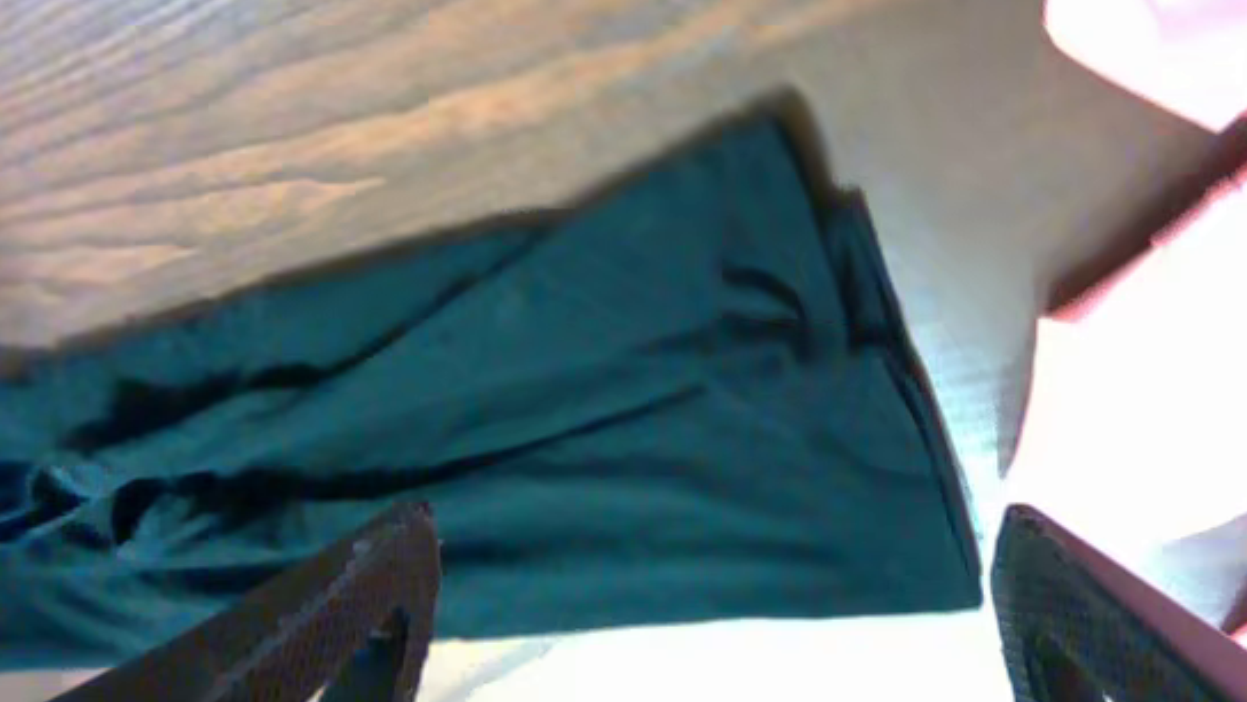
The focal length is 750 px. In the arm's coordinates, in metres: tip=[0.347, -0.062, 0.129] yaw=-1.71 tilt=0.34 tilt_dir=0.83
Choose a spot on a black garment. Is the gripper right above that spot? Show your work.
Black garment: at (617, 379)
Going straight down, the gripper lands at: (847, 298)
Error right in the image ≈ -0.078 m
Error up in the image ≈ -0.035 m
Image right, in the arm's axes = (cos(yaw), sin(yaw)) = (cos(-1.71), sin(-1.71)) = (-0.139, -0.990)
Image up, in the arm's axes = (-sin(yaw), cos(yaw)) = (0.990, -0.139)
Move = error right × image right + error up × image up = -0.078 × (-0.139, -0.990) + (-0.035) × (0.990, -0.139) = (-0.024, 0.082) m
Goal = tip + move = (0.347, -0.062) + (-0.024, 0.082) = (0.323, 0.020) m
Length of the move = √((-0.024)² + 0.082²) = 0.085 m
Lined up (within 0.02 m)? 0.085 ≥ 0.02, so no
